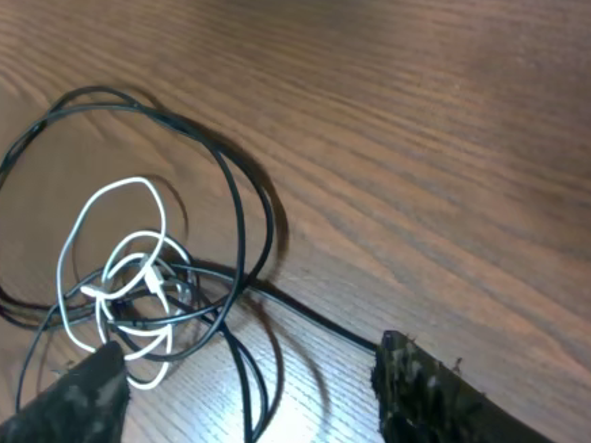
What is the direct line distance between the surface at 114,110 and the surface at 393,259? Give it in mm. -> I get 259 mm.
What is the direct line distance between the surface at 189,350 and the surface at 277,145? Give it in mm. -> I get 147 mm.
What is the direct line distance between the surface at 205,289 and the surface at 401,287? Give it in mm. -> I get 131 mm.
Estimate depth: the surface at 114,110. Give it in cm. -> I'd estimate 35.9 cm.
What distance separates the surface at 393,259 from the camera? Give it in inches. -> Approximately 10.3 in.
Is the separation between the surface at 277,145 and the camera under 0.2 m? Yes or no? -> No
